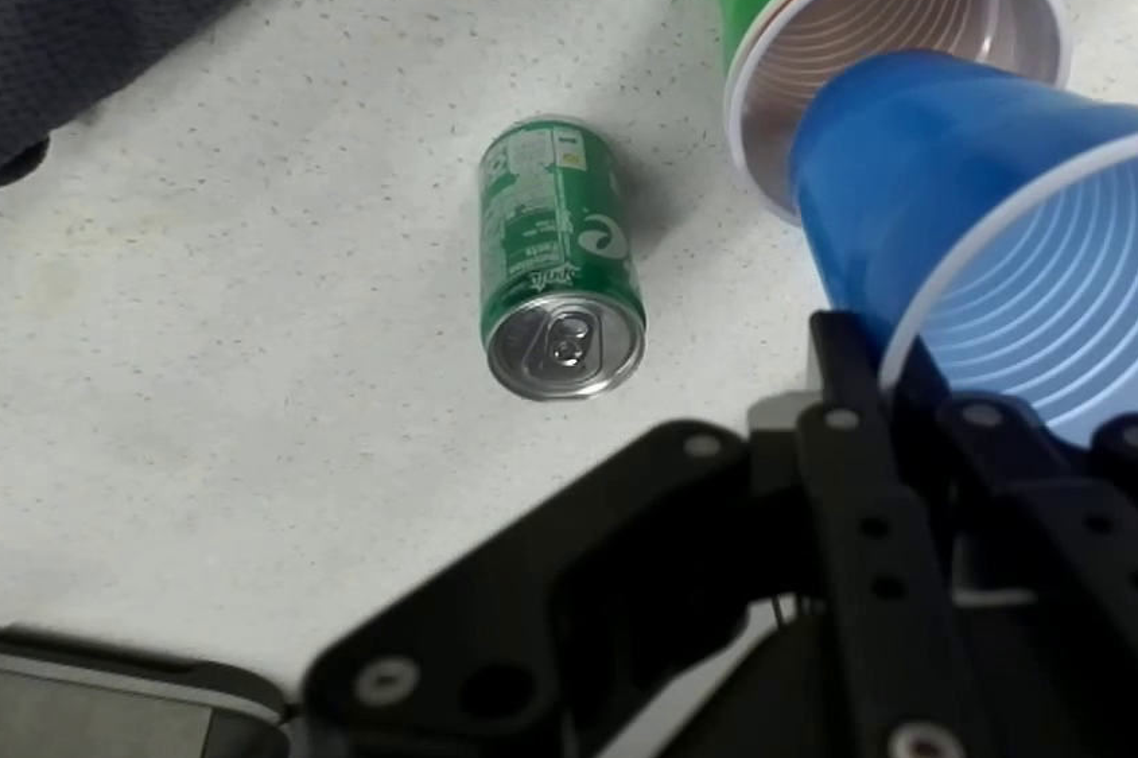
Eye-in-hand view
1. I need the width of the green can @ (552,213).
0.054 m
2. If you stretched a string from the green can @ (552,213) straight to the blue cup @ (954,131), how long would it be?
0.208 m
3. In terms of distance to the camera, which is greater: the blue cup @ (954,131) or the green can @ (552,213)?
The green can
